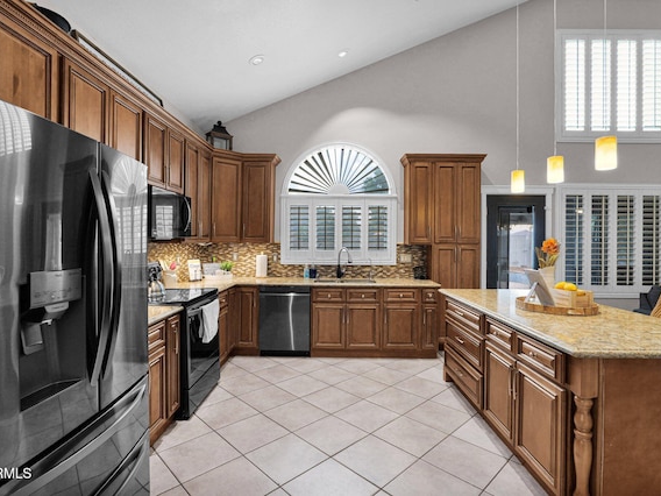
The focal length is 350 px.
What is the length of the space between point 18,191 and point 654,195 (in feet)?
23.0

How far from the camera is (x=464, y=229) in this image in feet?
15.4

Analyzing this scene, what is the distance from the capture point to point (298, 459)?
2.31 metres

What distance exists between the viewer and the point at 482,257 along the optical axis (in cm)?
502

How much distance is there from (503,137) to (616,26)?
2357mm

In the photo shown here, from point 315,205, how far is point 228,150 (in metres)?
1.39

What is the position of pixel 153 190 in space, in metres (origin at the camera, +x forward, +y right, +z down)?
(2.95, -1.53, -0.50)

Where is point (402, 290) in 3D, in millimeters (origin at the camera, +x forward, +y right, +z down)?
(4405, 895, 536)

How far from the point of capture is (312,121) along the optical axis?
5092 mm

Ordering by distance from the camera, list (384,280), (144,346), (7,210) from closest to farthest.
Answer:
(7,210) < (144,346) < (384,280)

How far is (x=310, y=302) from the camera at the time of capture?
4380mm

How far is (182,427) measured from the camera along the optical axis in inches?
105

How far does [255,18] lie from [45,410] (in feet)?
11.0

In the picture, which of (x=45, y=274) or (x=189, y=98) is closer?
(x=45, y=274)

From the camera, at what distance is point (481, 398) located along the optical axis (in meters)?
2.79

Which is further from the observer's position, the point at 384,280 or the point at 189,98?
the point at 384,280

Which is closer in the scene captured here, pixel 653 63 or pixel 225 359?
pixel 225 359

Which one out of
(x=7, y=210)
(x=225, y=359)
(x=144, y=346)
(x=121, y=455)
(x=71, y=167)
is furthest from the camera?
(x=225, y=359)

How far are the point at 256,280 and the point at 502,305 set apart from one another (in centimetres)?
299

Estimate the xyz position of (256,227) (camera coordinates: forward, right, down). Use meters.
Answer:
(4.69, -1.01, -0.28)

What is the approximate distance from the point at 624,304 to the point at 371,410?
14.7 ft

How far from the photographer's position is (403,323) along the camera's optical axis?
174 inches

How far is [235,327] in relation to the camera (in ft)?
14.2
